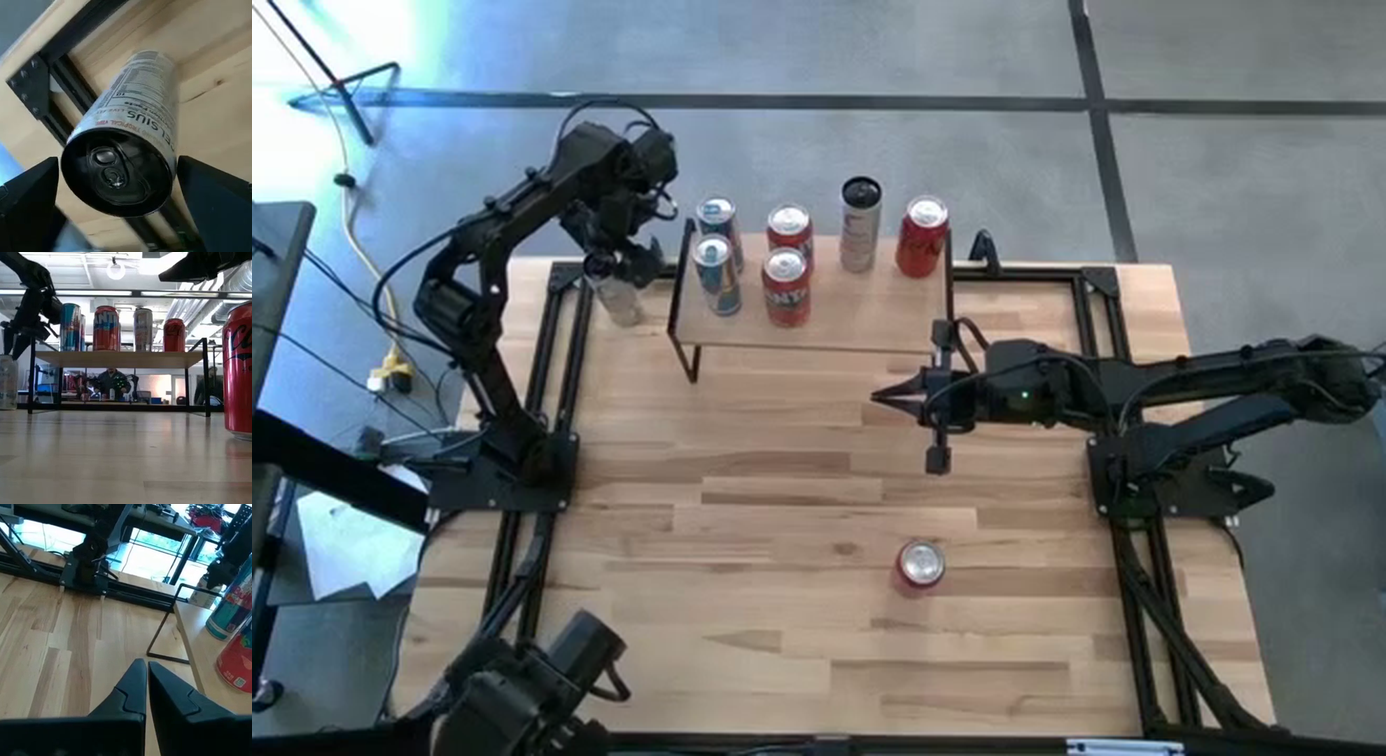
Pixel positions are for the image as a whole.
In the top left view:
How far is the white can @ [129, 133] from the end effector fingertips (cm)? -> 2.5 cm
